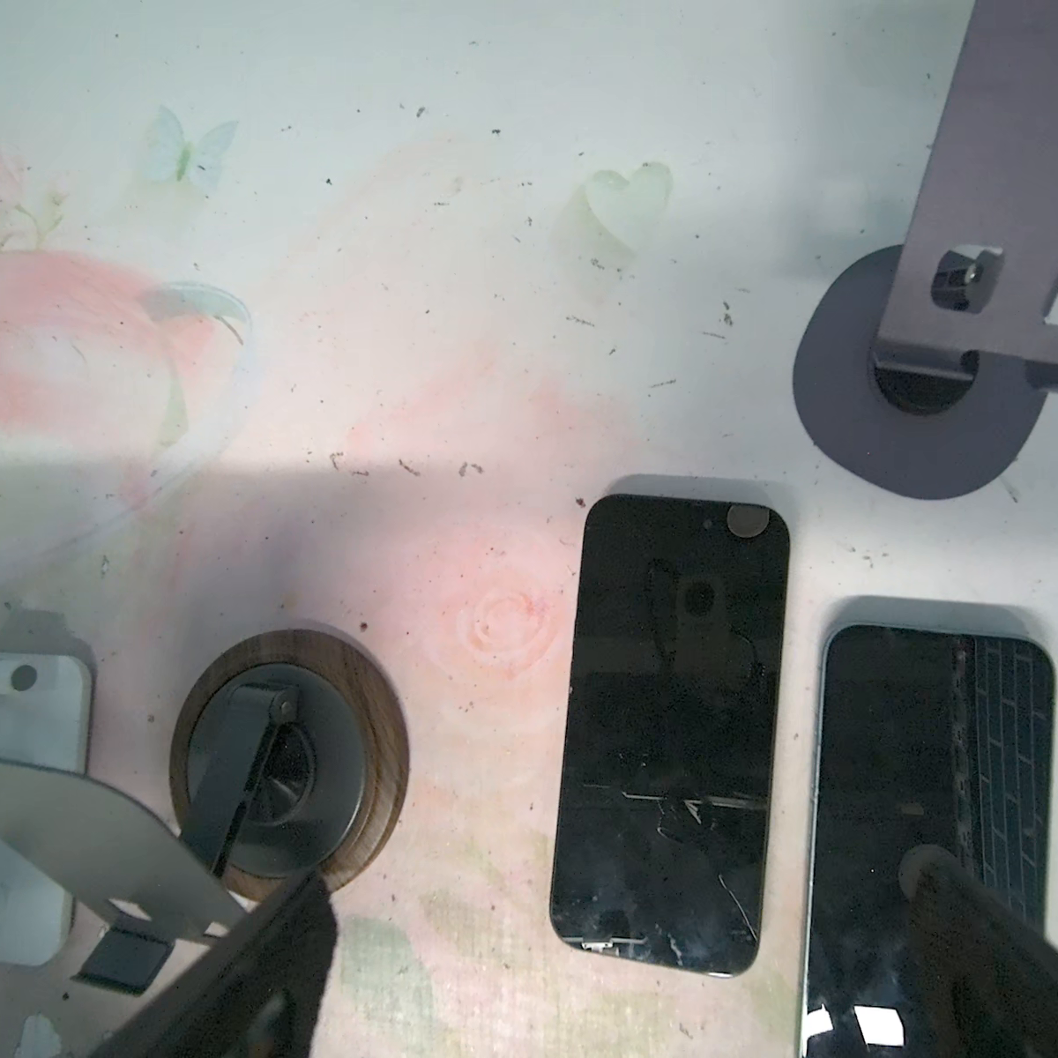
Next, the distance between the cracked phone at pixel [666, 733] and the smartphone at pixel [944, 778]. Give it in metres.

Around 0.091 metres.

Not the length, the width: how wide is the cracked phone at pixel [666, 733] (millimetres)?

Around 72 millimetres.

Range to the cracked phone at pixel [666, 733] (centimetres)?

Around 20.8 centimetres.

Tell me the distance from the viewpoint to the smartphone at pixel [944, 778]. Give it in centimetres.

Around 19.5 centimetres.

